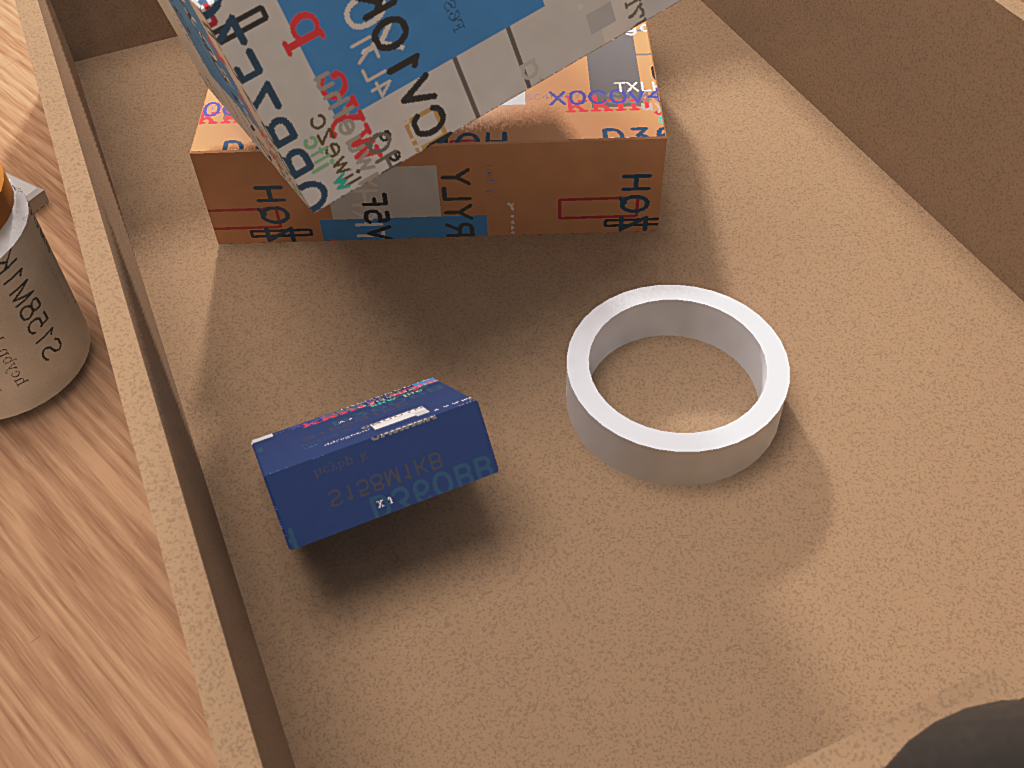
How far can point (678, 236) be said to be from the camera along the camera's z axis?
543 mm

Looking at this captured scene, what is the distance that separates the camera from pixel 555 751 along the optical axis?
0.37 m

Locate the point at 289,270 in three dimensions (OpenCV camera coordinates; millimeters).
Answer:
(-112, -57, 535)

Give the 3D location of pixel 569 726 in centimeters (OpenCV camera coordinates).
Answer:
(2.0, 12.2, 38.0)

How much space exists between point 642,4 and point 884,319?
198 mm

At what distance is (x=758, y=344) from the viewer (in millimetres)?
464

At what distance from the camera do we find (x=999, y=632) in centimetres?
39.8

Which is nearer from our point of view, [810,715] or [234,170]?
[810,715]

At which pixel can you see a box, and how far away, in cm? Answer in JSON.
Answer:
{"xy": [373, 459], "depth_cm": 38.1}

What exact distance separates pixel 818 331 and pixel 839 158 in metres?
0.13

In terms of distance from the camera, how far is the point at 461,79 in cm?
38.2

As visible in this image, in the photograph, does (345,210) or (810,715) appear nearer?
(810,715)

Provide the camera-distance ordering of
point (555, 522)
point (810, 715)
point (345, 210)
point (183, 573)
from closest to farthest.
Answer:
point (183, 573), point (810, 715), point (555, 522), point (345, 210)

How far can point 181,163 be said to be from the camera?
59.2 centimetres

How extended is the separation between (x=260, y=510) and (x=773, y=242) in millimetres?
284

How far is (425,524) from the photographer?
436 millimetres

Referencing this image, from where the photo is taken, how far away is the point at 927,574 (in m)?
0.41

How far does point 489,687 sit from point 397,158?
19.6cm
